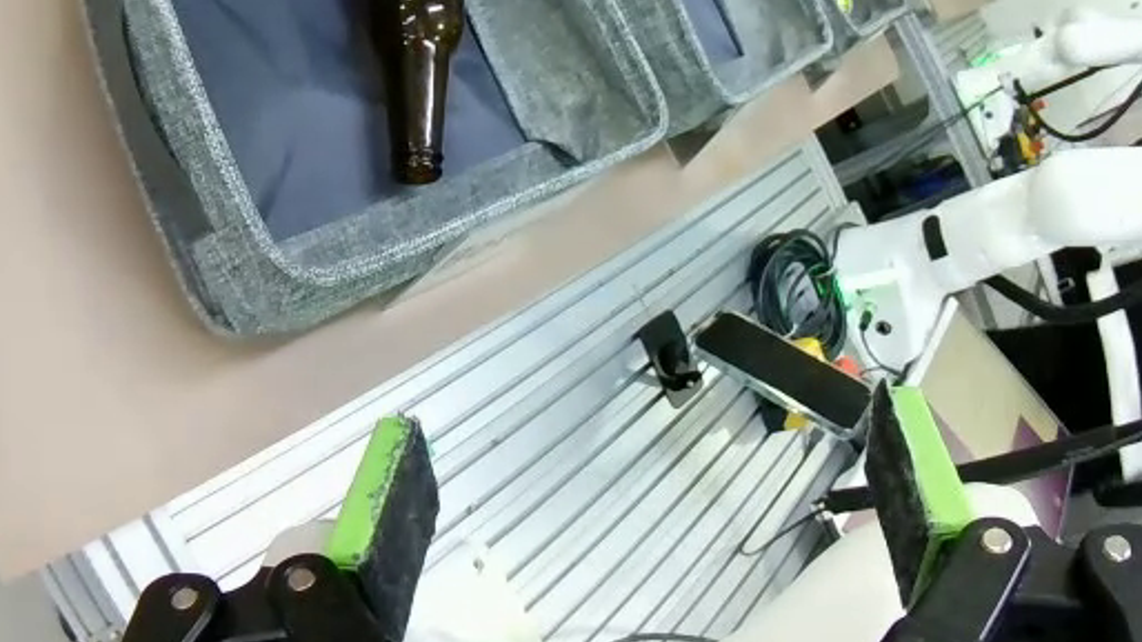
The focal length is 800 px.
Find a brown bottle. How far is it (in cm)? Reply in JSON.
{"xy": [414, 21], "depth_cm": 41.4}
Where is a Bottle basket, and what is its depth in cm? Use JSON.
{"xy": [176, 87], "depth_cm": 28.7}
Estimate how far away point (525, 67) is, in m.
0.511
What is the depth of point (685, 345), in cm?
76.8
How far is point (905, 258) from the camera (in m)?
0.909
